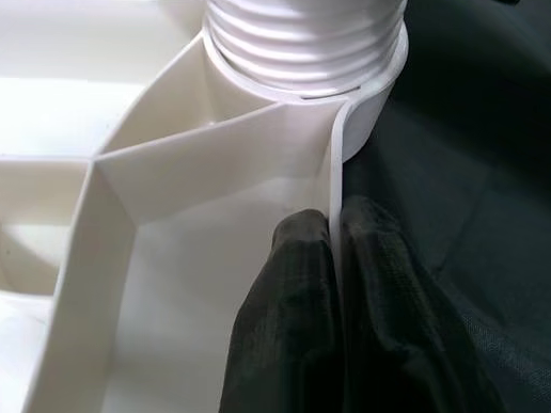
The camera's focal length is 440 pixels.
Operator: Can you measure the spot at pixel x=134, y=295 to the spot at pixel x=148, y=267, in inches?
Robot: 0.3 inches
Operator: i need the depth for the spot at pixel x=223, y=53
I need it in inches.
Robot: Roughly 4.7 inches from the viewpoint.
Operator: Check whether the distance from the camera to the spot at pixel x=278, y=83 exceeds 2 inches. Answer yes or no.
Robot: yes
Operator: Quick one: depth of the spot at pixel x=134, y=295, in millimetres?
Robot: That's 129 millimetres.
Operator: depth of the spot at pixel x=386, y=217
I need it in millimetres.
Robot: Somewhere near 85 millimetres.
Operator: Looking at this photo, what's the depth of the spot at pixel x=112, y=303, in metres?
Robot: Estimated at 0.123 metres.
